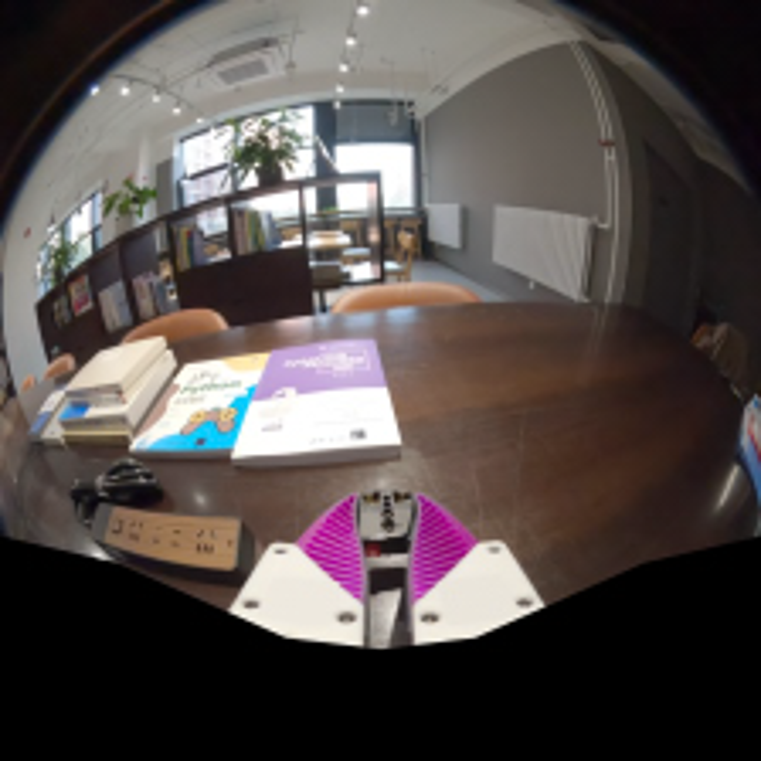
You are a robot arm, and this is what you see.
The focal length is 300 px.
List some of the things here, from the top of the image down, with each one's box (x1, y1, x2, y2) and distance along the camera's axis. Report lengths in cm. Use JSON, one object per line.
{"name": "white radiator", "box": [425, 204, 462, 248], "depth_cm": 434.8}
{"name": "white radiator", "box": [493, 207, 595, 302], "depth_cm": 211.5}
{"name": "orange chair", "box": [333, 282, 482, 313], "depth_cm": 76.9}
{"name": "orange chair", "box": [122, 309, 228, 343], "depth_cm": 71.3}
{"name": "purple and white book", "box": [231, 340, 401, 465], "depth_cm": 38.1}
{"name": "colorful Python book", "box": [129, 353, 268, 459], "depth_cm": 36.6}

